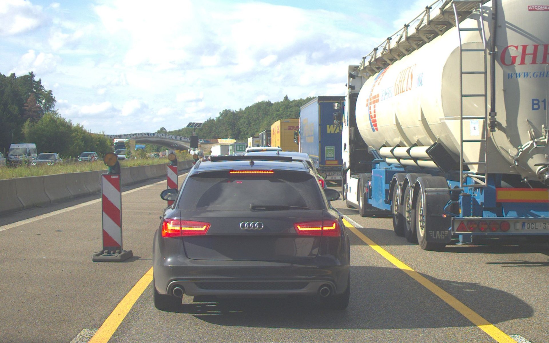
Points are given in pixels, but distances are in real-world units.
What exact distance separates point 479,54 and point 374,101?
938 centimetres

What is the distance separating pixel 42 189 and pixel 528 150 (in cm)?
1810

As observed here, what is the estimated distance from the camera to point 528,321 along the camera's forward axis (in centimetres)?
908

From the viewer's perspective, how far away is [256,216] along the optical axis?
8.49 metres

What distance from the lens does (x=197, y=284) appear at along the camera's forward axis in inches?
333

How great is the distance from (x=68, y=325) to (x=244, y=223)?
1.80 m

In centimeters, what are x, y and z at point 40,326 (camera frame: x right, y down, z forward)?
(-205, 139, 867)

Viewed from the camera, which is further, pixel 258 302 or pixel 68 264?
pixel 68 264

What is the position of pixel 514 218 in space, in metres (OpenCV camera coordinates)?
(3.28, 0.68, 13.26)

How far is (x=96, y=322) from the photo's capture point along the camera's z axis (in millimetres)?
8761

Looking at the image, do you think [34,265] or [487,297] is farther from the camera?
[34,265]

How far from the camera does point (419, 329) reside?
8597 millimetres

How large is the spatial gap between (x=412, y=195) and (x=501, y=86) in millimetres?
4474

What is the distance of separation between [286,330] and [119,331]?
4.68ft

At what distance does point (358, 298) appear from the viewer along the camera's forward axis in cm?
1057

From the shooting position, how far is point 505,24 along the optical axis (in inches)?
511

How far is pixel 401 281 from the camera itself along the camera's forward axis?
11665 millimetres

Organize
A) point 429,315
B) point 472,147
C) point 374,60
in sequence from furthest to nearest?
point 374,60
point 472,147
point 429,315

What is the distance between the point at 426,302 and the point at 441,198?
15.8ft

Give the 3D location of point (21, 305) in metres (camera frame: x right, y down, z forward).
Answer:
(-2.50, 1.36, 9.74)

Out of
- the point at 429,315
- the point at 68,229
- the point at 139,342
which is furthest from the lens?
the point at 68,229

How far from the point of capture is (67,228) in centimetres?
1946

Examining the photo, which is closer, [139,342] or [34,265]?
[139,342]
